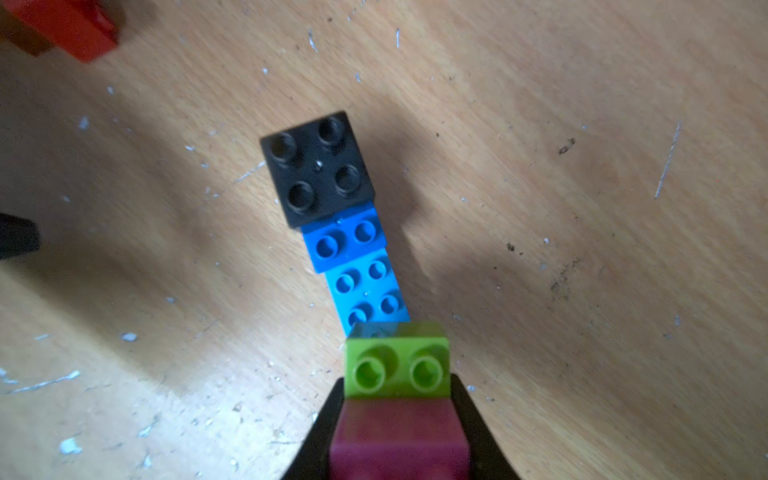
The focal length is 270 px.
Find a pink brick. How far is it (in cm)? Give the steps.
Pixel: (401, 439)
Edge pixels: (333, 438), (465, 438)
Apparent size = 465 - 333 = 132 px
True size ≈ 3.0 cm
Depth = focal length · true size / apparent size = 270 · 3.0 / 132 = 6.1 cm
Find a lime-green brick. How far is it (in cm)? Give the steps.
Pixel: (396, 355)
Edge pixels: (345, 360), (449, 360)
Apparent size = 449 - 345 = 104 px
True size ≈ 2.8 cm
Depth = focal length · true size / apparent size = 270 · 2.8 / 104 = 7.3 cm
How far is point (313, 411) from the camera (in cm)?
14.1
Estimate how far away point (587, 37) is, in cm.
17.4
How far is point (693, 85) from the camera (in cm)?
17.8
